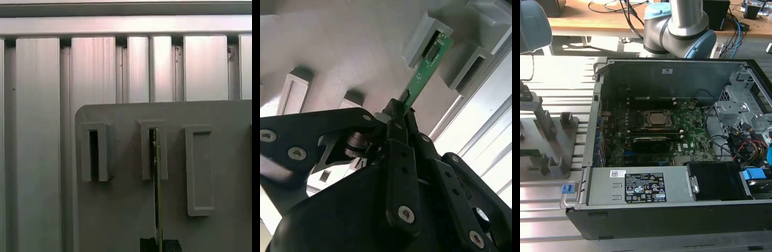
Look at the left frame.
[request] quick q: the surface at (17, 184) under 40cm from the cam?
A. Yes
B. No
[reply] A
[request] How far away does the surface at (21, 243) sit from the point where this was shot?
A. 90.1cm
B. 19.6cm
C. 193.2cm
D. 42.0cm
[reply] B
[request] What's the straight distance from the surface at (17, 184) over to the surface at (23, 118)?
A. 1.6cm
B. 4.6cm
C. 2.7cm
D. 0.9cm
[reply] B
